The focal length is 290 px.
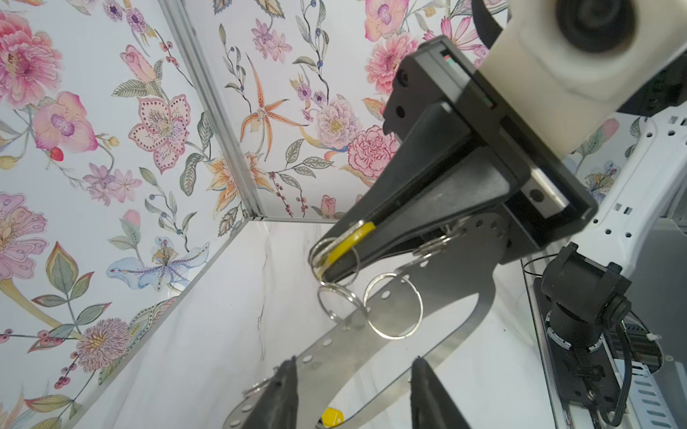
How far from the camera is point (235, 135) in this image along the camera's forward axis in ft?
2.75

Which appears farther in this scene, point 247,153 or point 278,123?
point 247,153

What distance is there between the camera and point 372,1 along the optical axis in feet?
1.82

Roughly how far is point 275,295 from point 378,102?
455 mm

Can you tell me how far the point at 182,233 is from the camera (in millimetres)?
753

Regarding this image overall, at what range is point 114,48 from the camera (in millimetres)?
588

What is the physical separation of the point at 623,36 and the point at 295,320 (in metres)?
0.58

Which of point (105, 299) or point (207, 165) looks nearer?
point (105, 299)

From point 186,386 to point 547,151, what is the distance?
0.61 metres

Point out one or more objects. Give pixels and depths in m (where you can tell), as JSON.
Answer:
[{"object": "keyring", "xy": [435, 244]}, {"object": "keys", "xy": [355, 235], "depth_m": 0.106}]

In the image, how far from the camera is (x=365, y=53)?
61.1cm

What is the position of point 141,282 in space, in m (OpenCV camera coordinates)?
(-0.441, 0.138, 0.664)

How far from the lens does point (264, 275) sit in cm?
69.2

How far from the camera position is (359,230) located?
10.7cm

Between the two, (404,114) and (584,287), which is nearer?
(404,114)

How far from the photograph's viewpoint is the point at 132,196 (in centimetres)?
63.9

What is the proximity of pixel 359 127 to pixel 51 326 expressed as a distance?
26.73 inches

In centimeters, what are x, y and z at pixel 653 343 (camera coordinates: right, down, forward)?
(44.2, 17.2, 40.7)
